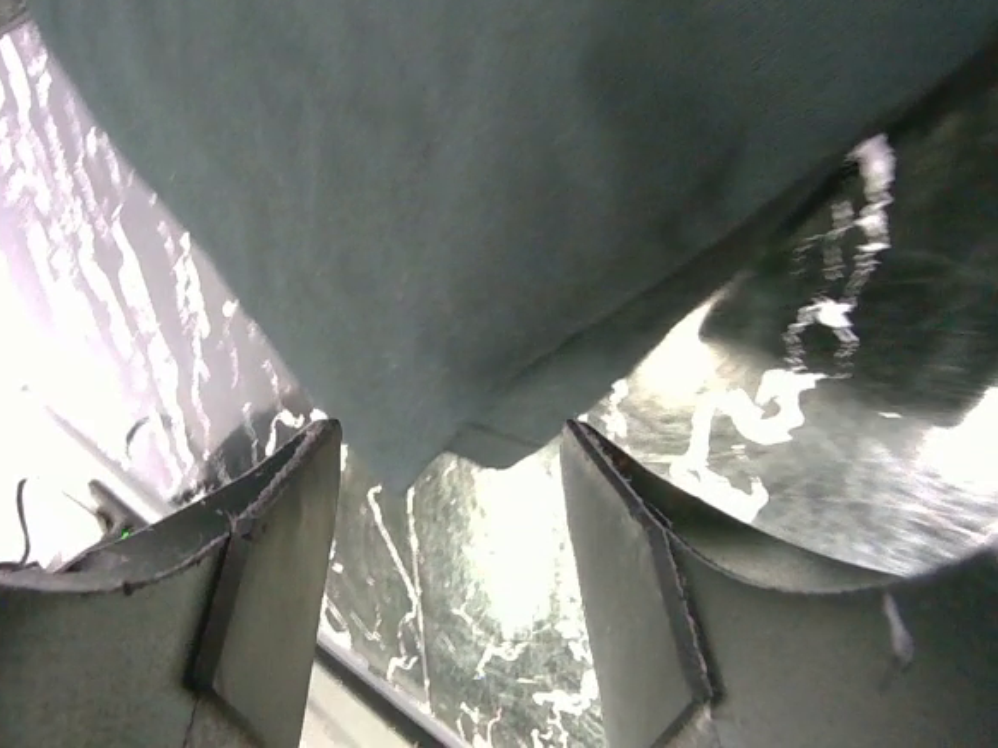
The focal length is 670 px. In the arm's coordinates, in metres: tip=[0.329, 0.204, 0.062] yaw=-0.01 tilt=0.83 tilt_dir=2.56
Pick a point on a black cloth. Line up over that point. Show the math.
Black cloth: at (468, 156)
Where the gripper would land: (556, 365)
Offset right in the image ≈ -0.025 m
Offset up in the image ≈ 0.052 m
Image right, in the arm's axes = (cos(yaw), sin(yaw)) = (cos(-0.01), sin(-0.01)) = (1.000, -0.010)
Image up, in the arm's axes = (-sin(yaw), cos(yaw)) = (0.010, 1.000)
Move = offset right · image right + offset up · image up = -0.025 · (1.000, -0.010) + 0.052 · (0.010, 1.000) = (-0.024, 0.052) m
Goal = tip + move = (0.329, 0.204) + (-0.024, 0.052) = (0.305, 0.256) m
Length of the move = √((-0.024)² + 0.052²) = 0.057 m
Lined up before moving (within 0.02 m)? 0.057 ≥ 0.02, so no
